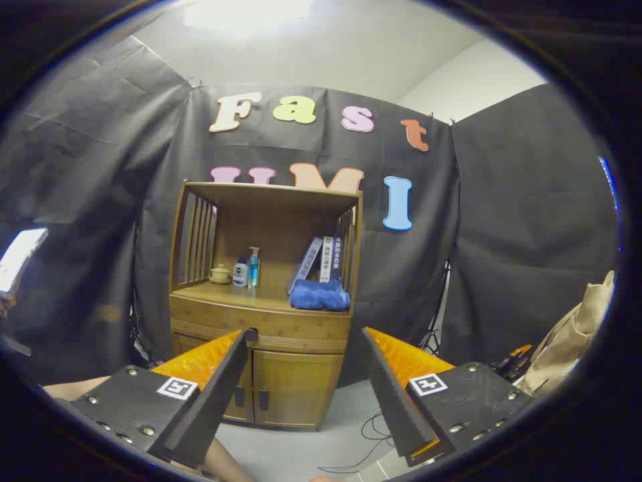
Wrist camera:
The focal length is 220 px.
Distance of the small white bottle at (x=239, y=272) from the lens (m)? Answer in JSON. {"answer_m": 0.837}
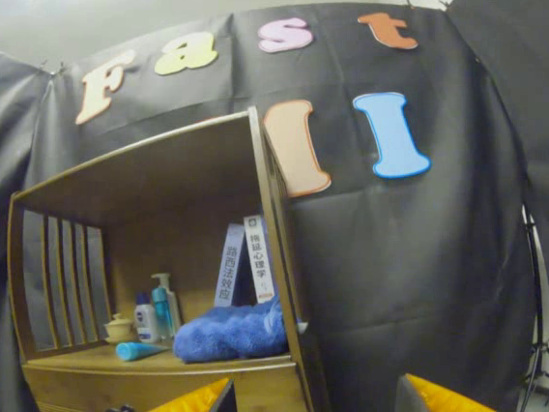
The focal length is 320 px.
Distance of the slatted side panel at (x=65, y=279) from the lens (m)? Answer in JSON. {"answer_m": 0.659}
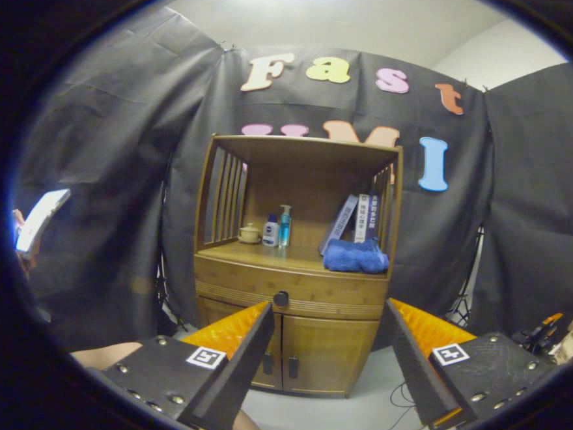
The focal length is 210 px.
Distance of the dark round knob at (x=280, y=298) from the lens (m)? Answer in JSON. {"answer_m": 0.498}
